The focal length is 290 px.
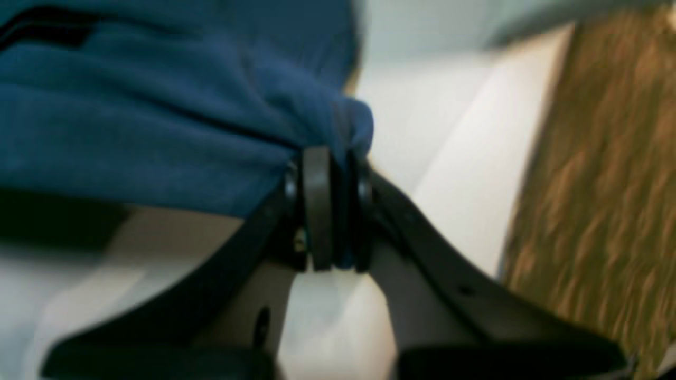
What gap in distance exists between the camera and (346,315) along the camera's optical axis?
25.8 cm

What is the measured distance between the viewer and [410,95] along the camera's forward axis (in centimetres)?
25.0

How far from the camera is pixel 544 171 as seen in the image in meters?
0.33

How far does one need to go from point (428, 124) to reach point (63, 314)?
0.960 ft

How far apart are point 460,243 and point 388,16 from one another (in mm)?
220

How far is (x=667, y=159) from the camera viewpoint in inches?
17.87

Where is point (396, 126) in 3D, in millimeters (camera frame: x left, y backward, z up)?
(-49, -249, 55)

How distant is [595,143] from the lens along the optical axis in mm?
367

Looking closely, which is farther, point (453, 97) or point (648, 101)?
point (648, 101)

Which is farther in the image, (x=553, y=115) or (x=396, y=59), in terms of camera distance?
(x=553, y=115)

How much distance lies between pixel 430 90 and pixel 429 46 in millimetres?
37

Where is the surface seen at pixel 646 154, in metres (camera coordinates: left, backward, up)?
(-0.461, -0.426, 0.054)

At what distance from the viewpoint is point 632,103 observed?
1.312ft

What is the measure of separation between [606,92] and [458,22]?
10.23 inches

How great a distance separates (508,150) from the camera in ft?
0.99

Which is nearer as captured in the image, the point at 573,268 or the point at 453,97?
the point at 453,97

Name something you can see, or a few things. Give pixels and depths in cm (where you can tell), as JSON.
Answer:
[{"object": "worktop", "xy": [465, 158], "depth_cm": 28.3}, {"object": "T-shirt", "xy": [159, 131]}, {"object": "brown floor", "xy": [597, 185], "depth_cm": 37.6}]

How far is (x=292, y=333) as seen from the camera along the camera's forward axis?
0.24 metres
